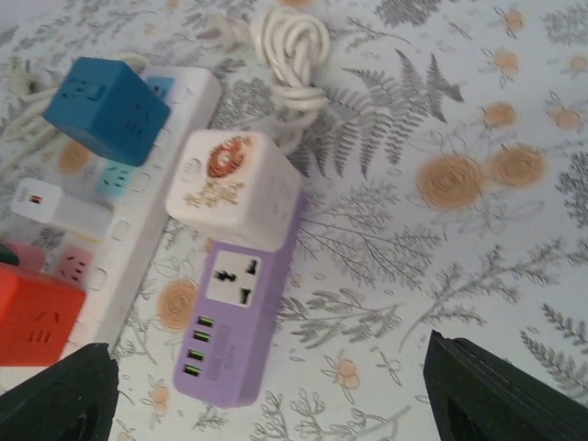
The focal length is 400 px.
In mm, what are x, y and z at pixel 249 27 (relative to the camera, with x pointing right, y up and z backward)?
(-40, 173, -352)

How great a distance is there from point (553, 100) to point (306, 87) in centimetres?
16.3

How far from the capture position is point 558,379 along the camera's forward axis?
213 mm

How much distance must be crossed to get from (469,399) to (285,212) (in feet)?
0.559

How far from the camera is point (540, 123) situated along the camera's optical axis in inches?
10.31

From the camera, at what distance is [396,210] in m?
0.272

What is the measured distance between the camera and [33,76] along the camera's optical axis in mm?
473

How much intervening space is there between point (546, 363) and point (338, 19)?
300 mm

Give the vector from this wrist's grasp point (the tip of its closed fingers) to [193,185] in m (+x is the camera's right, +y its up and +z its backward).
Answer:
(-0.053, 0.055, -0.125)

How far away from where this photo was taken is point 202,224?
217 millimetres

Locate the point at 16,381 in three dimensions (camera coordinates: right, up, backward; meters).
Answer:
(-0.214, -0.125, -0.289)

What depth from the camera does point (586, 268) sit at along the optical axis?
0.226 metres

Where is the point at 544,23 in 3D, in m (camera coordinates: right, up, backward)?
(0.174, 0.138, -0.285)

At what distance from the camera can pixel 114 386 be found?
9.5 centimetres

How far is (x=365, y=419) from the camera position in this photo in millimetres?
234

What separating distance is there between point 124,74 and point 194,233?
0.130 m

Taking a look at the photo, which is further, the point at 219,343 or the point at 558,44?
the point at 558,44

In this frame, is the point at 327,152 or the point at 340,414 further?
the point at 327,152

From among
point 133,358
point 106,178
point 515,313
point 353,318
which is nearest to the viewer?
point 515,313

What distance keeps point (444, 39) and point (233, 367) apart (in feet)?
0.925

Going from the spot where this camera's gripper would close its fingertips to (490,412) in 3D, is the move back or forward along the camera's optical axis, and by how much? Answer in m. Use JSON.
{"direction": "back", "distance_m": 0.017}

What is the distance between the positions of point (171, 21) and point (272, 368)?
1.238ft

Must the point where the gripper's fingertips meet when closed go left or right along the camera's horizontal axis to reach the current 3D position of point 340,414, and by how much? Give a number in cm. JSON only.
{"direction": "right", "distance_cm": 3.2}

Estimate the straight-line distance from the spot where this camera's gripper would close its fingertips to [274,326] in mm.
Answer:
178

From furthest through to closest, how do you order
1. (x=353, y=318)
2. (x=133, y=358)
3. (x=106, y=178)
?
1. (x=106, y=178)
2. (x=133, y=358)
3. (x=353, y=318)

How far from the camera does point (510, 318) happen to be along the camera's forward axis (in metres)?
0.229

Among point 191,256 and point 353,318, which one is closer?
point 353,318
